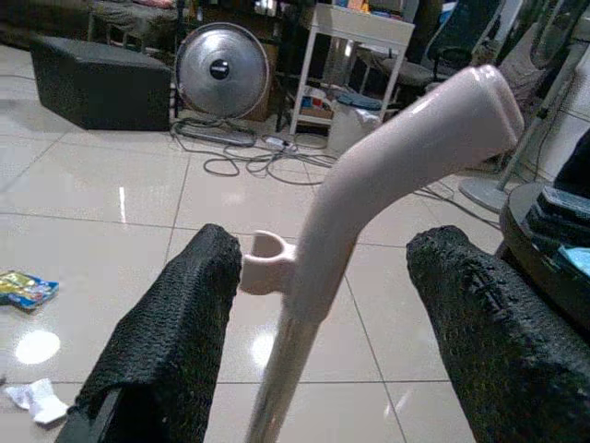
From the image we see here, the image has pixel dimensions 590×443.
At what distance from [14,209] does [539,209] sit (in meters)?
1.406

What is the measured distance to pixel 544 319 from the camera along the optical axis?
6.1 cm

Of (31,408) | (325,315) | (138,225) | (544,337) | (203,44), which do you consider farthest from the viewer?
(203,44)

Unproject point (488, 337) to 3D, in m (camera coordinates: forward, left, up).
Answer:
(0.066, -0.034, -0.020)

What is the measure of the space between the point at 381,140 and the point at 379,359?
2.959 ft

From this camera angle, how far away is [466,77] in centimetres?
9.0

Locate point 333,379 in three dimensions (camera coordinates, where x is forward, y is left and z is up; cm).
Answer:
(84.4, -8.7, -35.3)

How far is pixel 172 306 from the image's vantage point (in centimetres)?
6.5

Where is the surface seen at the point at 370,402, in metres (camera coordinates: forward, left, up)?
(0.818, -0.164, -0.392)

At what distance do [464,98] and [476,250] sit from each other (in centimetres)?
3.6

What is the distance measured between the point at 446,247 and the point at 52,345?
0.917 metres

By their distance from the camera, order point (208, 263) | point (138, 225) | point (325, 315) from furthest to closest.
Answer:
1. point (138, 225)
2. point (325, 315)
3. point (208, 263)

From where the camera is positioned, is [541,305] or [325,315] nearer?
[541,305]

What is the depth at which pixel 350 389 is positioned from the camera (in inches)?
32.78

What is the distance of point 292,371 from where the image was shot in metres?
0.152

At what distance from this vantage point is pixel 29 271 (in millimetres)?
924

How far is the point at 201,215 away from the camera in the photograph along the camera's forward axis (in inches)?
49.09

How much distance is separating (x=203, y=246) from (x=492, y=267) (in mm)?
62

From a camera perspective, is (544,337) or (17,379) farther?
(17,379)

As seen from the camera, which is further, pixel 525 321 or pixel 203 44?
pixel 203 44

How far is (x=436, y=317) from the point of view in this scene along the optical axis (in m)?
0.094

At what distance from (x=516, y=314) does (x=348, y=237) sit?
5.7cm

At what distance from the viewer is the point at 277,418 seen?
0.546 ft
